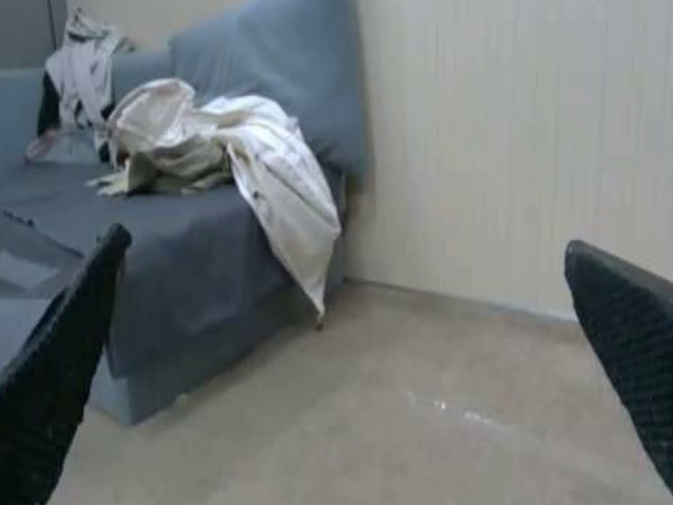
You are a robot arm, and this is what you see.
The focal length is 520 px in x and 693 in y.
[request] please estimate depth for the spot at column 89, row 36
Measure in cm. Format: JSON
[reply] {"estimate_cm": 184.4}
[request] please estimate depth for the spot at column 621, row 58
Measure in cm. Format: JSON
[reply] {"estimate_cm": 109.4}
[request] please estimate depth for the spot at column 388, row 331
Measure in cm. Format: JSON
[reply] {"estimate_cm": 125.3}
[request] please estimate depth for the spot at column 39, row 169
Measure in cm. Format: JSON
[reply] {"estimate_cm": 164.6}
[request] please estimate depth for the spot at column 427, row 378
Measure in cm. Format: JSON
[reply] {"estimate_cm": 106.1}
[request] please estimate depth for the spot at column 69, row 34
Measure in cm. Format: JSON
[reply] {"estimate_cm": 189.0}
